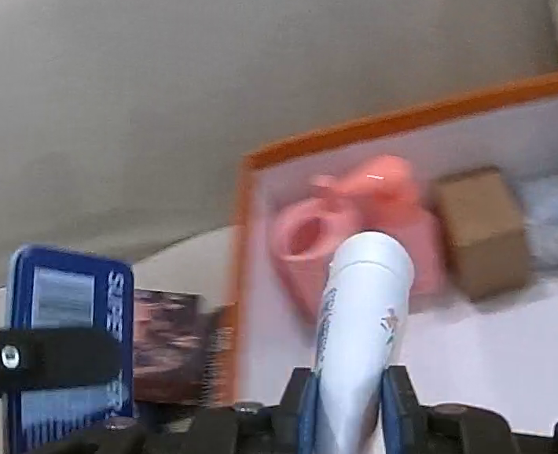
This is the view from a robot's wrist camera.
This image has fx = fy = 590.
Is the spot at (180, 179) more distant from the camera than 20cm? Write 1 for yes and 0 for no. 1
Compute the depth of the spot at (479, 436) in camera coordinates. Roughly 8.2cm
Distance of the spot at (452, 247) from the lens? Roughly 36.4cm
